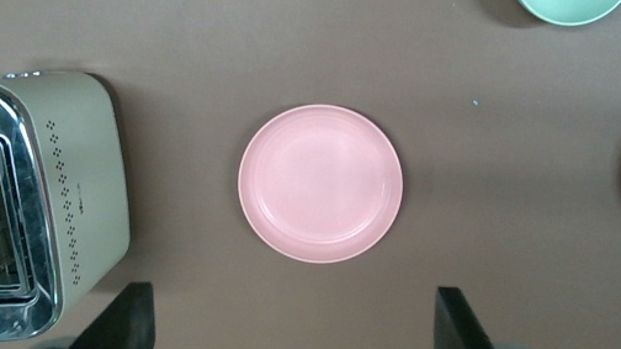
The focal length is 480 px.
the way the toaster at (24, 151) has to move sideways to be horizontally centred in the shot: right.
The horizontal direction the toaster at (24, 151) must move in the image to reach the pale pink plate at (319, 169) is right.
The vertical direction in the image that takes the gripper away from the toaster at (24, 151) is down.
